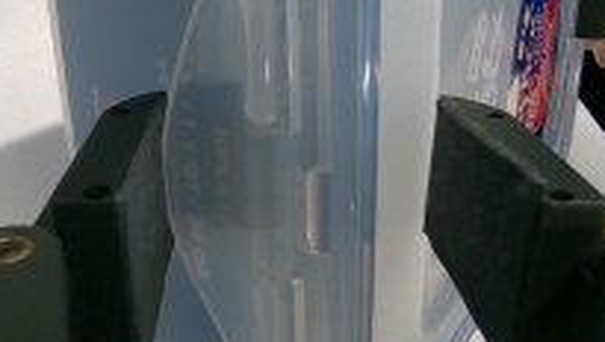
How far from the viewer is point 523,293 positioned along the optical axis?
83mm

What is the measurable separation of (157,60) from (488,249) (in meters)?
0.066

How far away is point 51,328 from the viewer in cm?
6.1

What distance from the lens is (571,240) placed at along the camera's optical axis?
0.079 metres

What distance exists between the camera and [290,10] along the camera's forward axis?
94 millimetres

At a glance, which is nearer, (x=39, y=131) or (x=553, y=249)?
(x=553, y=249)

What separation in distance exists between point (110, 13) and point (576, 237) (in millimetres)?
88

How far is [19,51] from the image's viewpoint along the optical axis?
18.6 cm

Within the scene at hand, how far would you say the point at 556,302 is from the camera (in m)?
0.083

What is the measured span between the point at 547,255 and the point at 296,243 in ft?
0.129

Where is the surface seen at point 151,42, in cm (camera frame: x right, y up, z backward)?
(-2.8, 2.3, -11.5)

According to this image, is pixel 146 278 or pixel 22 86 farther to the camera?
pixel 22 86

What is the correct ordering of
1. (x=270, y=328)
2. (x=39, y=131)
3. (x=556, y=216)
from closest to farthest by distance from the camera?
(x=556, y=216) → (x=270, y=328) → (x=39, y=131)

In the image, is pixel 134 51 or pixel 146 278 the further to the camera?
pixel 134 51

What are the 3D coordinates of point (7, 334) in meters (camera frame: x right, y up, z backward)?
(-0.029, -0.016, -0.060)

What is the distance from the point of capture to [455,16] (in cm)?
15.0

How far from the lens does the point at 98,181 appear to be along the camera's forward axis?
0.267 ft

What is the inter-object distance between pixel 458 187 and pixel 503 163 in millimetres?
14

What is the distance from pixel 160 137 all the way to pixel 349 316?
4.3 cm

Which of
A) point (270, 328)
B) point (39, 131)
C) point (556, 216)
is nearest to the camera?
point (556, 216)

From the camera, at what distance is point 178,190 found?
0.113 meters

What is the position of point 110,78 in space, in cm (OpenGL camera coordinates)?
(-3.9, 1.9, -12.7)
